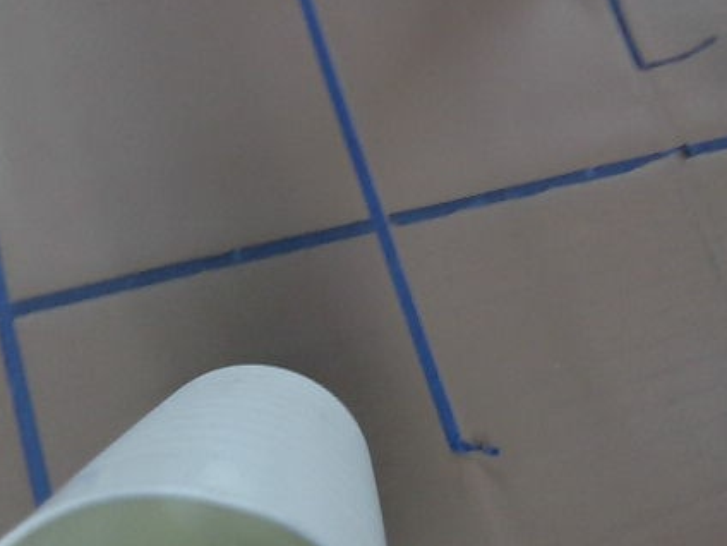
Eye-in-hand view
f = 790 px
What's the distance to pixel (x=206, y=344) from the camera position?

Around 46.8 cm

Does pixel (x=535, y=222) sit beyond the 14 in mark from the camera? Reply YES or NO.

YES

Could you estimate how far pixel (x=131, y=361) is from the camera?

Around 45.4 cm

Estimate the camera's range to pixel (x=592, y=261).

Around 55.0 cm

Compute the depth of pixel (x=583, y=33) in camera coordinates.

Around 61.0 cm

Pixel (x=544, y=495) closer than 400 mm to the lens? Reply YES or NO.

NO

